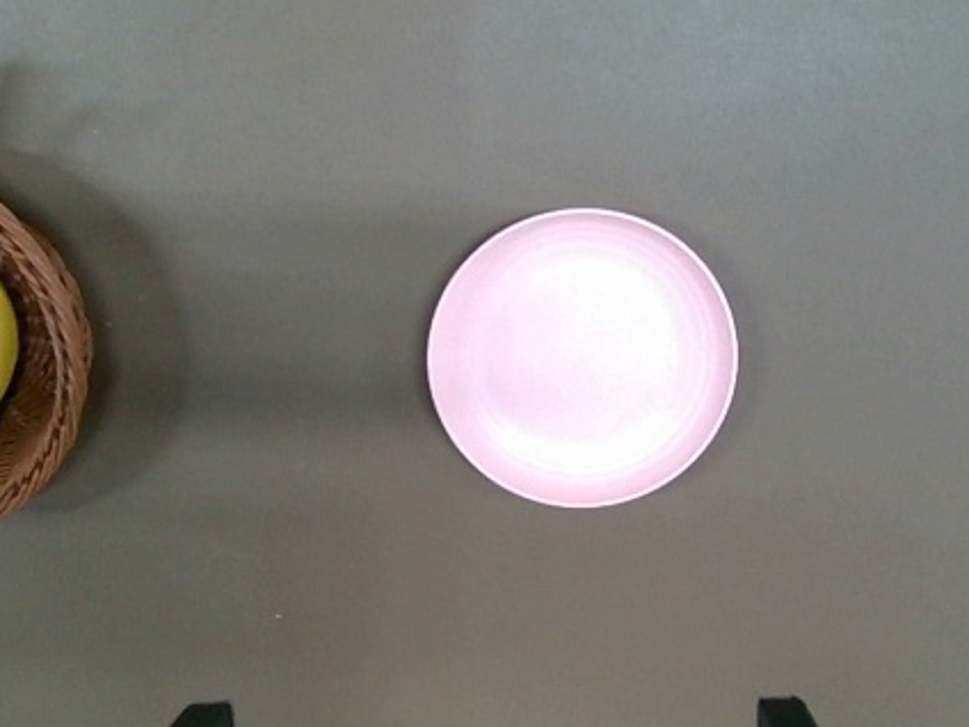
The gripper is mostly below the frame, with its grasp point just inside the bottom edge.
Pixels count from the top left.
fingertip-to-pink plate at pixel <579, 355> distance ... 41.5 cm.
